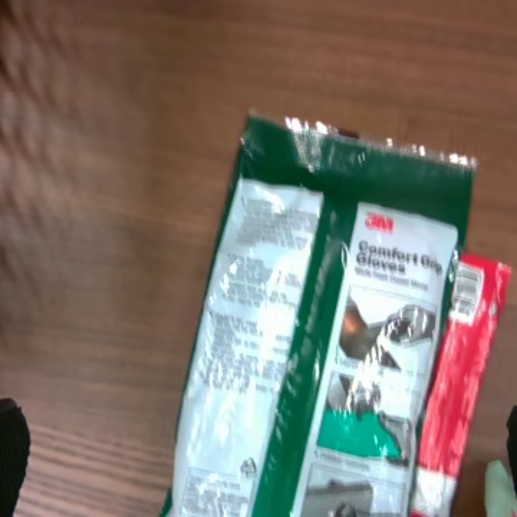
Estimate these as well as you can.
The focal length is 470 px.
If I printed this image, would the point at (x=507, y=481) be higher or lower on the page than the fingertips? lower
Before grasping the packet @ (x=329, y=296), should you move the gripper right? yep
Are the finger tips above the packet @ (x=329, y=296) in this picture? nope
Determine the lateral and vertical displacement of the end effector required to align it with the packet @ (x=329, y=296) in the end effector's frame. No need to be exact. right: 3 cm / down: 6 cm
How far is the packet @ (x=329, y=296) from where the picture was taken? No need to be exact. 25 cm
